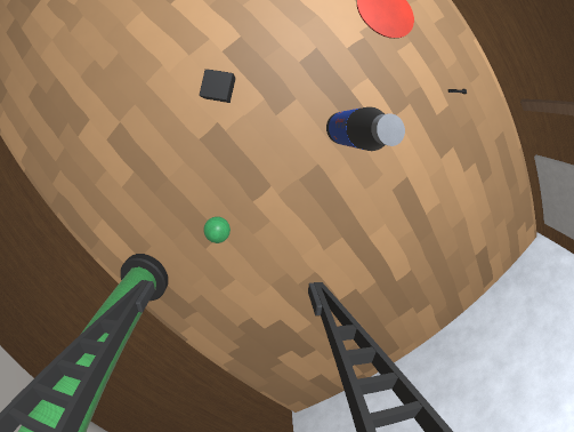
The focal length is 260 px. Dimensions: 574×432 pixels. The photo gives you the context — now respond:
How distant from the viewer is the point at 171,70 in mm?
313

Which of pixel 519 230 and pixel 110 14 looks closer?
pixel 110 14

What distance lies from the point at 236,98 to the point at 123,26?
0.753 ft

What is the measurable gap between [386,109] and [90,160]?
478mm

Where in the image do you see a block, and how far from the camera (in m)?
[217,86], 0.297 m

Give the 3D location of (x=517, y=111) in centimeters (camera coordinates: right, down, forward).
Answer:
(173.2, -77.8, 131.5)

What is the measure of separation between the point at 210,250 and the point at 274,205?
0.420 feet

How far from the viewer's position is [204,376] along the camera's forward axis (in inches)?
70.46

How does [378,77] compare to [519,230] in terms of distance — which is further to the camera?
[519,230]

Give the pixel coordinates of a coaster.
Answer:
[385,10]

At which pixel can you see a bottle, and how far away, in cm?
[365,128], 24.2 cm

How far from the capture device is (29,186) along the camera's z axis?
115.7 cm

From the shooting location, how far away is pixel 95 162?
0.340 meters

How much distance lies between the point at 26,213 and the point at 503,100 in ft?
8.034

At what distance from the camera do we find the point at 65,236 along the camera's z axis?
1.303 m

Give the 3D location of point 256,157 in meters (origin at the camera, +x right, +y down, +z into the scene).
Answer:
(-0.043, -0.085, 0.369)

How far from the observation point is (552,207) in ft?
4.780

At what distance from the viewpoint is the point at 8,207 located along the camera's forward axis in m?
1.167

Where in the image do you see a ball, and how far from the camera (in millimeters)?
(217, 230), 358 millimeters

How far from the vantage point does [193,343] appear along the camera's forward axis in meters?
0.472

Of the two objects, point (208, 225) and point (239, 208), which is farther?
point (239, 208)
